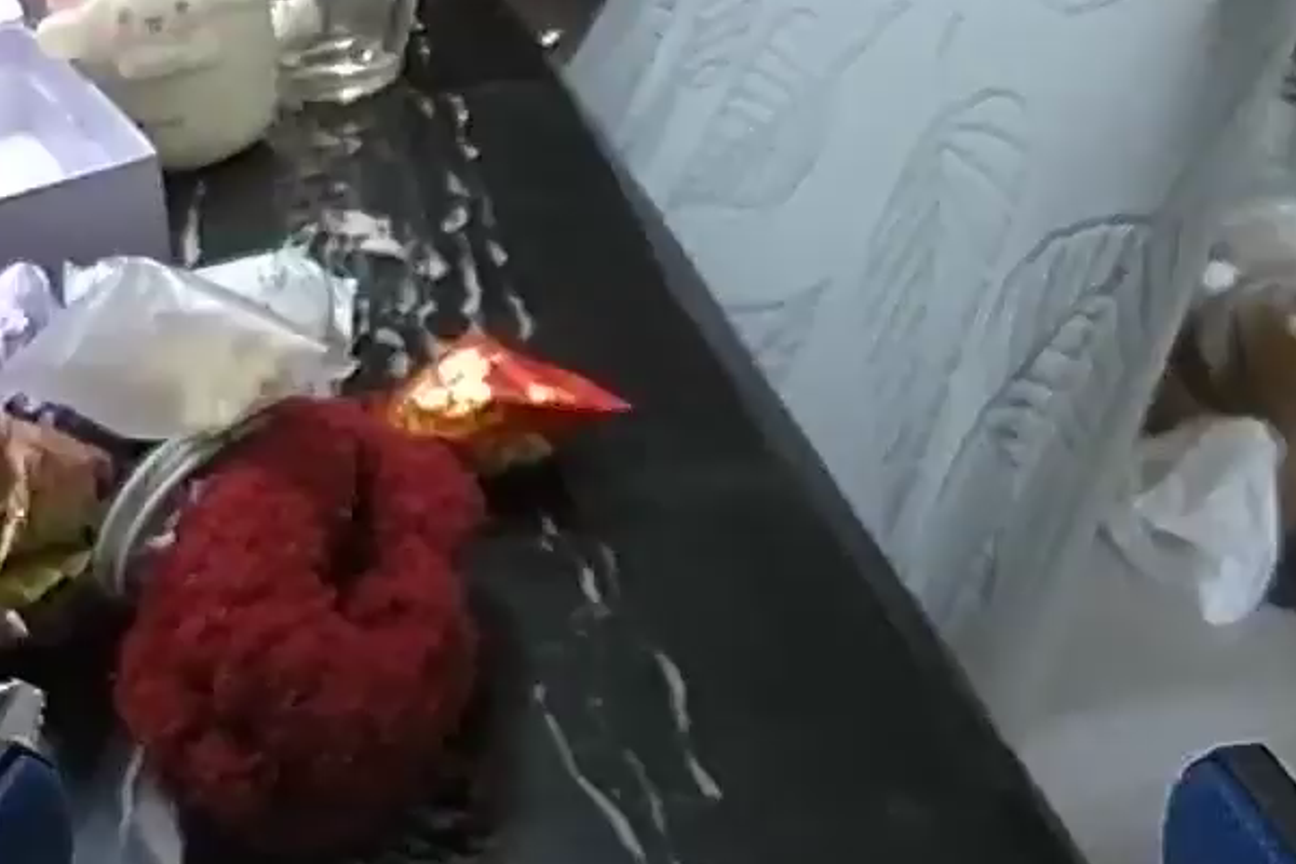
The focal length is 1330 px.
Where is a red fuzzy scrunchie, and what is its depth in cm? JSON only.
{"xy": [301, 653], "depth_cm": 23.4}
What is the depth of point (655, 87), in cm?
73.2
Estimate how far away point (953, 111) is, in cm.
52.1
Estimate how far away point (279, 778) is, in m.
0.232
